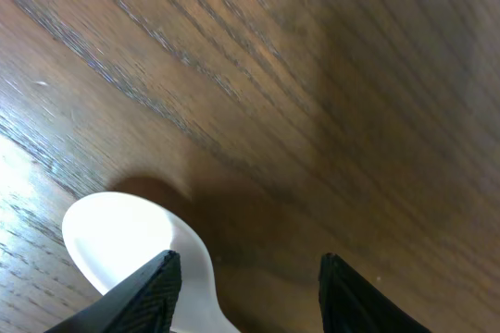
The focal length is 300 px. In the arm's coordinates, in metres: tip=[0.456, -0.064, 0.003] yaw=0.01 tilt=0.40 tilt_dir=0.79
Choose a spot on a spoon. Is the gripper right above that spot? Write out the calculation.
Spoon: pixel (119, 229)
Where the gripper would land: (234, 253)
Offset right in the image ≈ -0.038 m
Offset up in the image ≈ 0.014 m
Image right, in the arm's axes = (cos(yaw), sin(yaw)) = (cos(0.01), sin(0.01)) = (1.000, 0.010)
Image up, in the arm's axes = (-sin(yaw), cos(yaw)) = (-0.010, 1.000)
Move = offset right × image right + offset up × image up = -0.038 × (1.000, 0.010) + 0.014 × (-0.010, 1.000) = (-0.038, 0.014) m
New position = tip + move = (0.456, -0.064) + (-0.038, 0.014) = (0.418, -0.050) m
Length of the move = √((-0.038)² + 0.014²) = 0.040 m
Lined up (within 0.02 m)? 0.040 ≥ 0.02, so no
